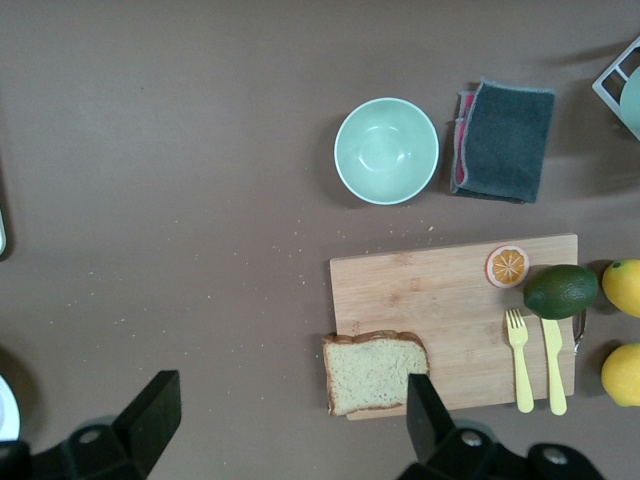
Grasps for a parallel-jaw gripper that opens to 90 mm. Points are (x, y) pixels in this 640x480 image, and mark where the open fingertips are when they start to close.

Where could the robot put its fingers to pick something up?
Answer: [[551, 322], [559, 257]]

